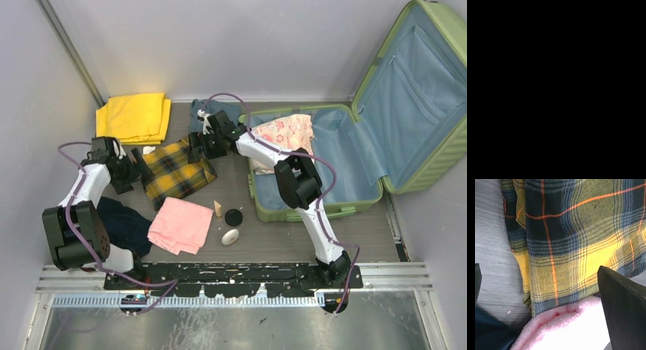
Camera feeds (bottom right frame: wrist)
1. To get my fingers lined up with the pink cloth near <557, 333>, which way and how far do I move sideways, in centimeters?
2.1 centimeters to the right, approximately.
